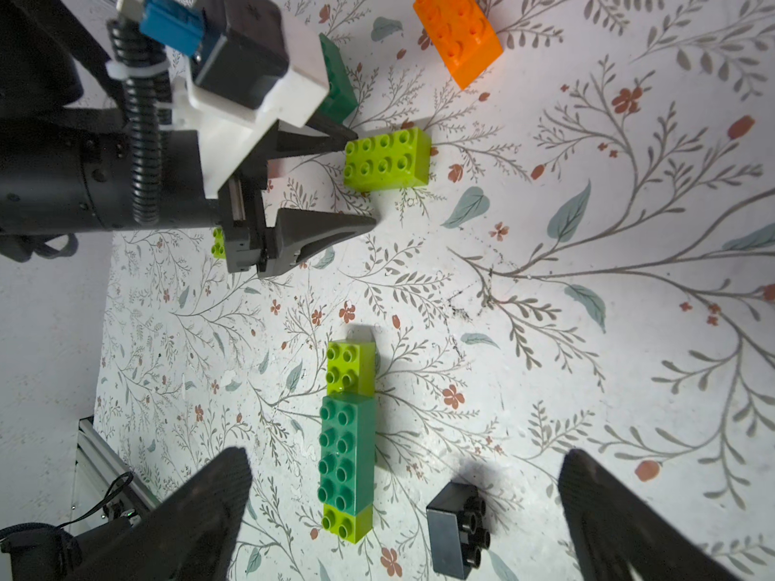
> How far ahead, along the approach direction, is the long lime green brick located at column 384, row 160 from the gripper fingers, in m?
roughly 0.179 metres
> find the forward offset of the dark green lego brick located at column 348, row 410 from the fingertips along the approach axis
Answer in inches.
roughly 3.5 inches
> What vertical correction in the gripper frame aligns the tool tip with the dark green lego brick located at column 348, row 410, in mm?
down: 72 millimetres
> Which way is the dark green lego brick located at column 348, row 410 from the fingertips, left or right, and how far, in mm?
left: 37 millimetres
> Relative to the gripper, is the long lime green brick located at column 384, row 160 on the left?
yes
